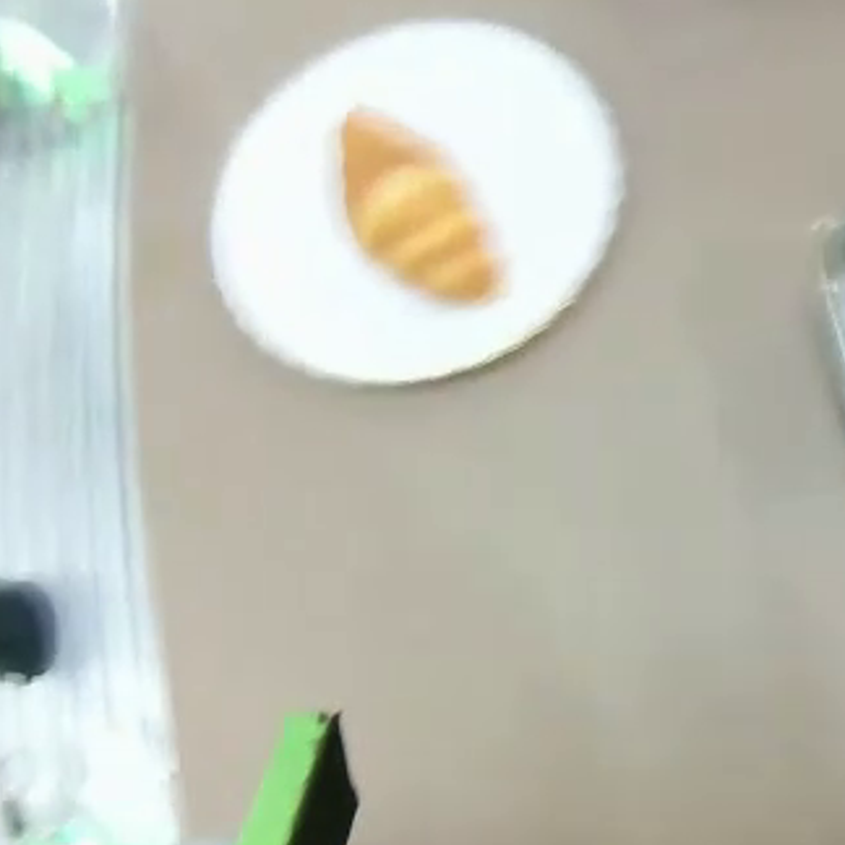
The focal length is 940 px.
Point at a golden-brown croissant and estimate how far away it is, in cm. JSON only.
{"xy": [413, 217], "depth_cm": 45.2}
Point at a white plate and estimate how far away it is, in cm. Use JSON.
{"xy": [512, 113], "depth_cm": 50.1}
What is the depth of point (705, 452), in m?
0.448
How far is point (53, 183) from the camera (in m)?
0.736
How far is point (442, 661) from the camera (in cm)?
44.5
